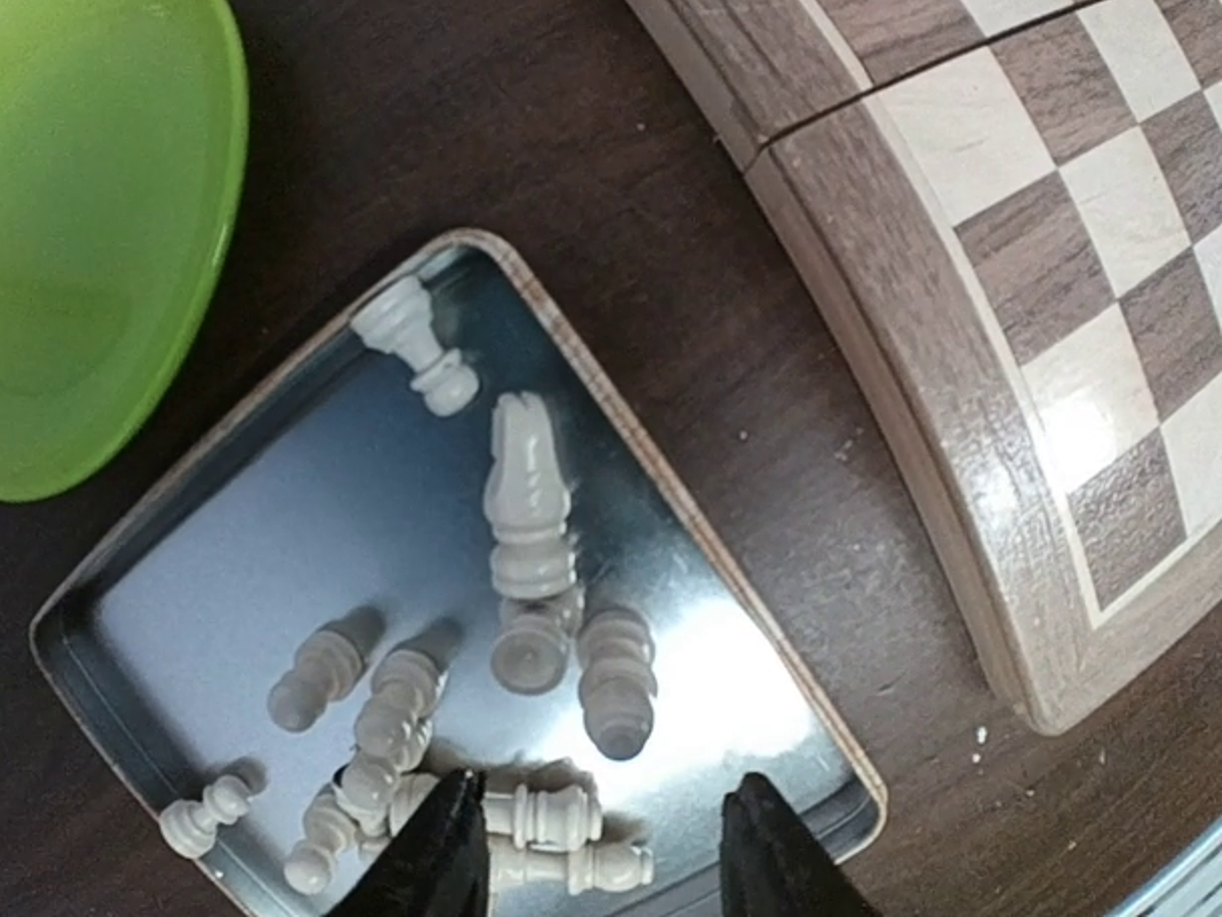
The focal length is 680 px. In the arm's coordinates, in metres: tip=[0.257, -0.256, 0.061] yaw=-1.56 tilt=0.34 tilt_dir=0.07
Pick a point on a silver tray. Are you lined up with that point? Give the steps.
Silver tray: pixel (177, 578)
Where the gripper would land: (605, 760)
Offset right in the picture ~ -0.108 m
Offset up in the picture ~ 0.017 m
Picture right, in the arm's axes = (cos(yaw), sin(yaw)) = (cos(-1.56), sin(-1.56)) = (0.011, -1.000)
Picture up, in the arm's axes = (-sin(yaw), cos(yaw)) = (1.000, 0.011)
Move = offset right * picture right + offset up * picture up = -0.108 * (0.011, -1.000) + 0.017 * (1.000, 0.011) = (0.016, 0.108) m
Target = tip + move = (0.257, -0.256) + (0.016, 0.108) = (0.273, -0.148) m
Length of the move = sqrt(0.016**2 + 0.108**2) = 0.109 m
Lined up (within 0.02 m)? 0.109 >= 0.02, so no
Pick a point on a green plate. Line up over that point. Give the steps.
Green plate: pixel (79, 212)
Where the gripper would land: (605, 760)
Offset right in the picture ~ -0.137 m
Offset up in the picture ~ 0.110 m
Picture right, in the arm's axes = (cos(yaw), sin(yaw)) = (cos(-1.56), sin(-1.56)) = (0.011, -1.000)
Picture up, in the arm's axes = (-sin(yaw), cos(yaw)) = (1.000, 0.011)
Move = offset right * picture right + offset up * picture up = -0.137 * (0.011, -1.000) + 0.110 * (1.000, 0.011) = (0.108, 0.138) m
Target = tip + move = (0.257, -0.256) + (0.108, 0.138) = (0.365, -0.118) m
Length of the move = sqrt(0.108**2 + 0.138**2) = 0.175 m
Lined up to begin with (within 0.02 m)? 0.175 >= 0.02, so no
